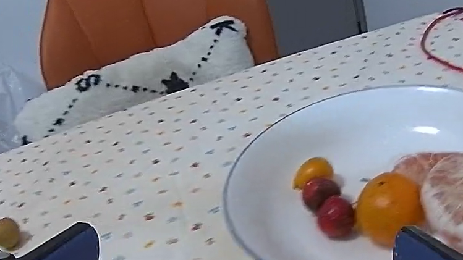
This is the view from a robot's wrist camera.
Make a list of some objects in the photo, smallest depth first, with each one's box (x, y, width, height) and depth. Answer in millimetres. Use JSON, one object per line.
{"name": "orange fruit", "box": [355, 173, 70, 75], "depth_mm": 247}
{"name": "red fruit", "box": [316, 195, 39, 43], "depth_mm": 269}
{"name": "red fruit", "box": [301, 178, 40, 34], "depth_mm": 289}
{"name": "orange fruit", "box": [292, 157, 42, 33], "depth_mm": 313}
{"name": "white pillow", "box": [15, 17, 239, 124], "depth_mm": 890}

